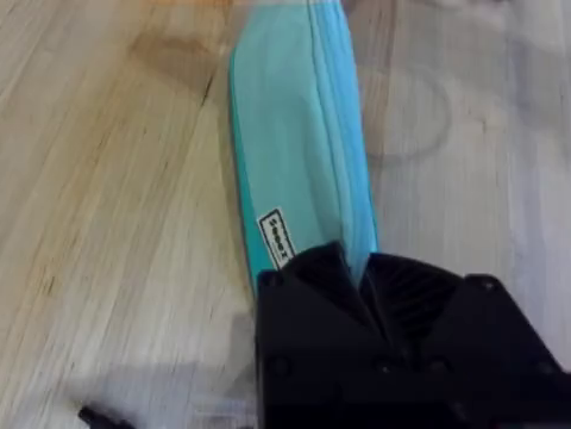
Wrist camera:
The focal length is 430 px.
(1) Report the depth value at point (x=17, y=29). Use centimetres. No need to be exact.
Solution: ~32 centimetres
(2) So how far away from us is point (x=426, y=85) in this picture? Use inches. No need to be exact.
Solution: ~14 inches
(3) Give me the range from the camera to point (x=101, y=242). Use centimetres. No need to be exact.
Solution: ~27 centimetres
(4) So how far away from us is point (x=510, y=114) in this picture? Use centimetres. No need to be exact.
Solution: ~35 centimetres
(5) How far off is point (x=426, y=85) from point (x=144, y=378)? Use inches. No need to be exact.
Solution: ~11 inches
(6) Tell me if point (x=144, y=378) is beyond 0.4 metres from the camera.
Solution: no
